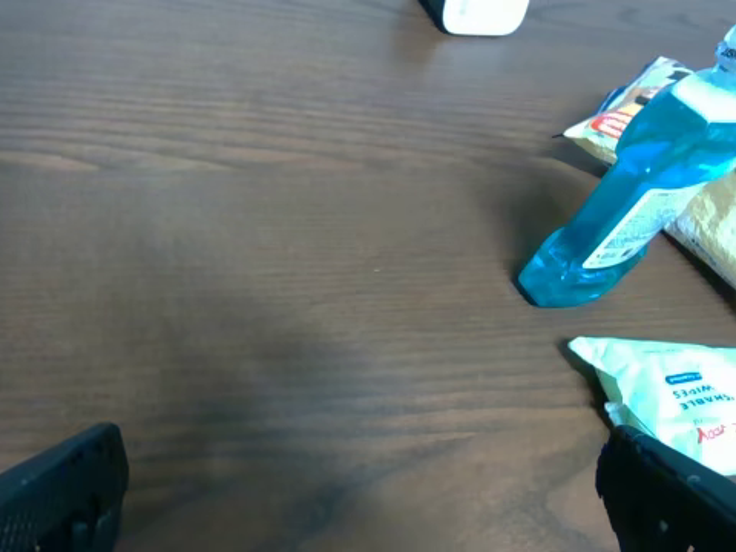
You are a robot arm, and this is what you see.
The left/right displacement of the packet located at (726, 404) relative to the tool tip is 16.8 centimetres right.
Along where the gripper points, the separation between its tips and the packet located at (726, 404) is 10.6 centimetres.
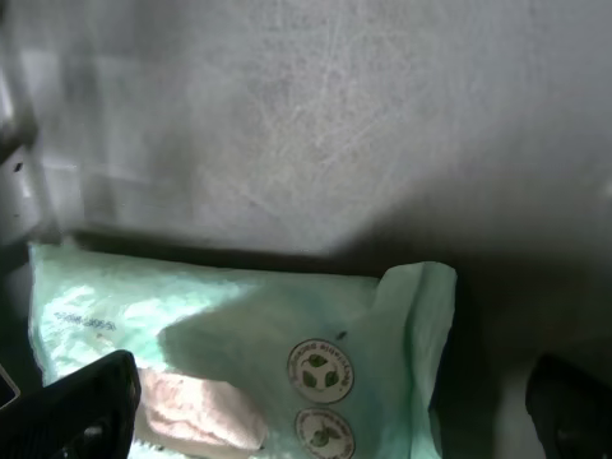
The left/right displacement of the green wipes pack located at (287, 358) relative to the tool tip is 0.8 centimetres left.
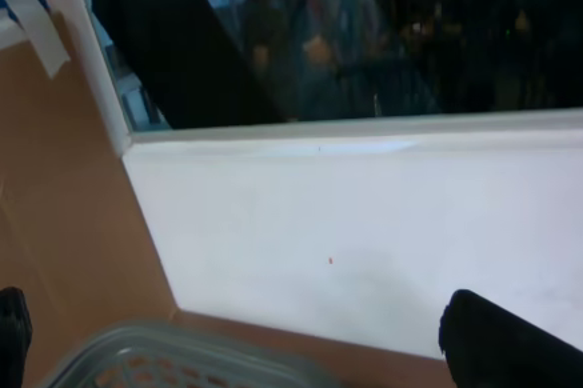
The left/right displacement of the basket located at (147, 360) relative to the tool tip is 9.1 centimetres left.
